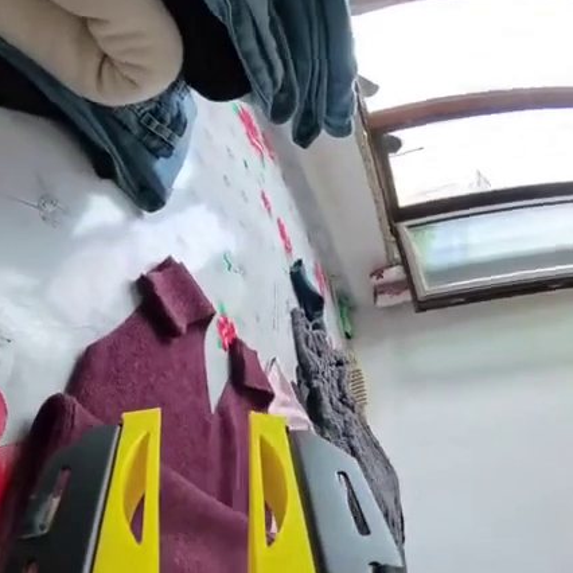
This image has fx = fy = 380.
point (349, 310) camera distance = 8.8 feet
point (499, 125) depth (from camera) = 7.0 feet
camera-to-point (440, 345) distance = 7.5 feet
